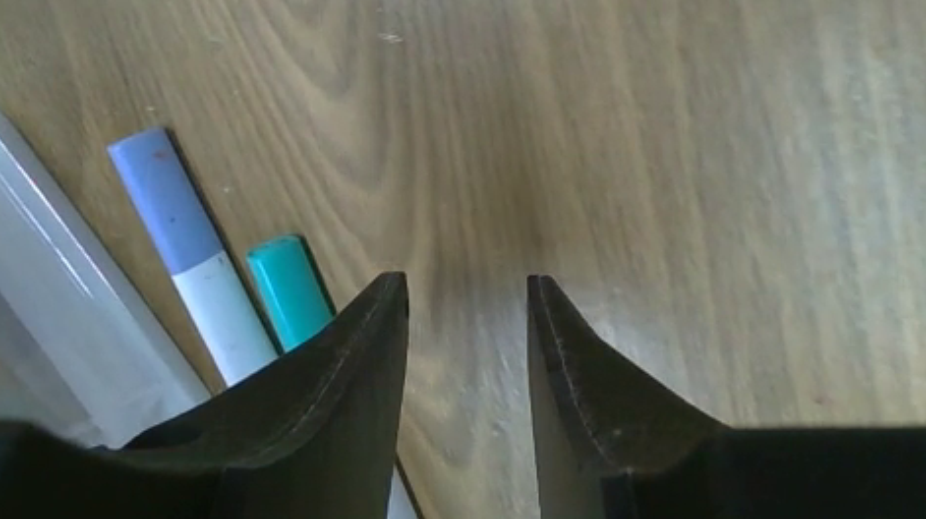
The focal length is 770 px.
- What lateral offset separates the blue cap seen at (150,170) from the gripper's fingertips (centimeters)? Round it.
- Left: 7 cm.
- If the end effector travels 6.2 cm straight along where it's pointed, does it stop short of the blue cap seen at (150,170)? (yes/no)
- No.
